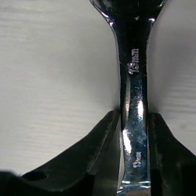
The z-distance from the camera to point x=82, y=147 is 9.9 cm.
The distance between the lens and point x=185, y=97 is 13.7 cm.
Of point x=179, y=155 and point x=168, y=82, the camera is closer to point x=179, y=155.
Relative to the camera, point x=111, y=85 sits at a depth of 13.9 cm.
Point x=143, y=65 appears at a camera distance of 12.6 cm.
